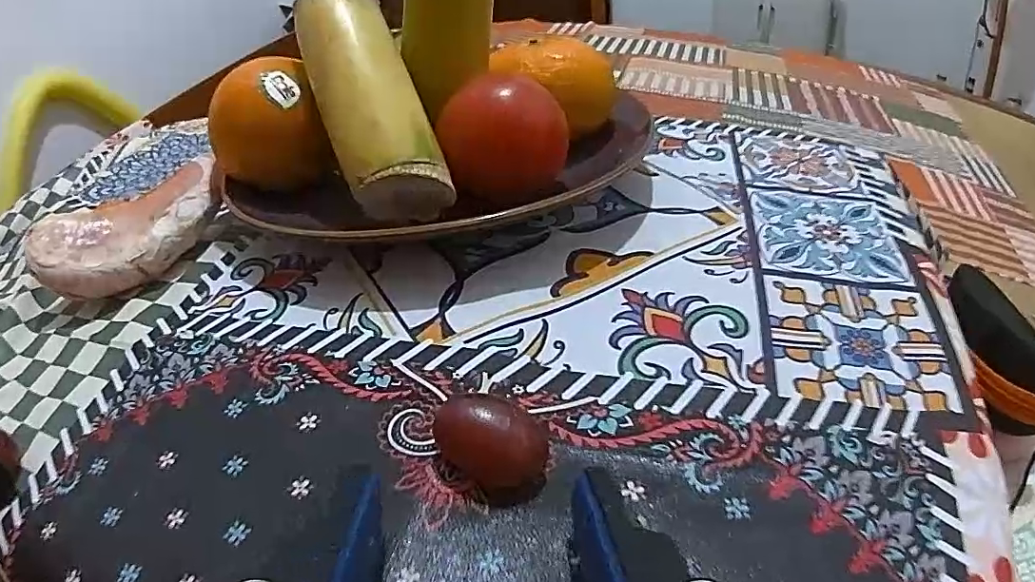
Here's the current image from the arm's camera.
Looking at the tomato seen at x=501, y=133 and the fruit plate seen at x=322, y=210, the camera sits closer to the tomato.
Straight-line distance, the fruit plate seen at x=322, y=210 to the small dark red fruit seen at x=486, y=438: 0.14 m.
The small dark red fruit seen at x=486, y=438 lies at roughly 0.13 m from the camera.
